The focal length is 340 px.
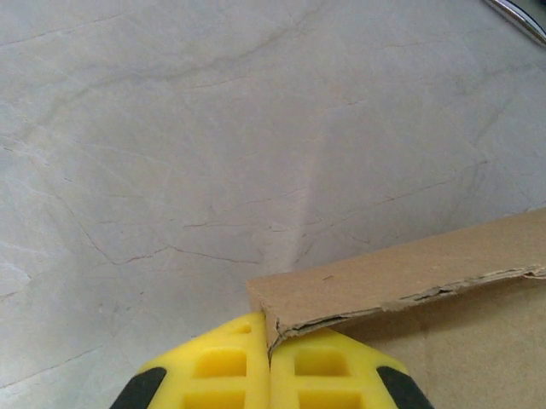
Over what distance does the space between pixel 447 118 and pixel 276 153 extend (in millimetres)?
151

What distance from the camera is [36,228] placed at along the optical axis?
20.3 centimetres

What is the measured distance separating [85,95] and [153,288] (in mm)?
135

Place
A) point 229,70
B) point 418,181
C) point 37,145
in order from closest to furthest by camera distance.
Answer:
point 37,145 < point 229,70 < point 418,181

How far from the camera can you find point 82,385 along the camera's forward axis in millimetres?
197

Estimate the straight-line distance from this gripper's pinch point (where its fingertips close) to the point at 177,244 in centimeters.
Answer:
14.0

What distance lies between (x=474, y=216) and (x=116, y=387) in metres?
0.287

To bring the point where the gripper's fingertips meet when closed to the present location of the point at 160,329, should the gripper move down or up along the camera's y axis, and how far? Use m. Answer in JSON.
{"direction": "down", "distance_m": 0.043}

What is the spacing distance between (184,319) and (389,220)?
0.163 meters

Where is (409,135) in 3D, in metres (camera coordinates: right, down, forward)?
(0.113, -0.056, 0.267)

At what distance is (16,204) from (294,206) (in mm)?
176

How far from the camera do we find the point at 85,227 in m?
0.209

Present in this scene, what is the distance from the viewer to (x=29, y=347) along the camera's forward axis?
19.4cm

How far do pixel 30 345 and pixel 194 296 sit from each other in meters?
0.098

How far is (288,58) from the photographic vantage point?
0.254 metres

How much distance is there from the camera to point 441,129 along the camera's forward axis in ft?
0.899

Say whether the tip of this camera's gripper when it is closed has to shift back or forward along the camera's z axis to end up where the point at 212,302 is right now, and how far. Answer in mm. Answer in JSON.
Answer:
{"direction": "forward", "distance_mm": 126}

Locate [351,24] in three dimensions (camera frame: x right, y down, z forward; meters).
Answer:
(0.067, -0.147, 0.269)

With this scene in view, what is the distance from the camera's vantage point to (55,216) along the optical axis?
20.6 cm

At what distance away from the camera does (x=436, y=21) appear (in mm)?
288

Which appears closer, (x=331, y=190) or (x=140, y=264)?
(x=140, y=264)

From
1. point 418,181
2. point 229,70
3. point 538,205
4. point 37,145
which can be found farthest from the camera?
point 538,205

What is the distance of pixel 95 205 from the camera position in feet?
0.694

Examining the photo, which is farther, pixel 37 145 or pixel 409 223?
pixel 409 223

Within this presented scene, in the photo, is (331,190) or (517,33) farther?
(517,33)

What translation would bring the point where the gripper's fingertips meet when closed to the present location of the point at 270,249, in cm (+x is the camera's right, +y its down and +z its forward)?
(0.1, -0.5, 13.9)

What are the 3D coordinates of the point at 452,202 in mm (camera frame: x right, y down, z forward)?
(148, -3, 267)
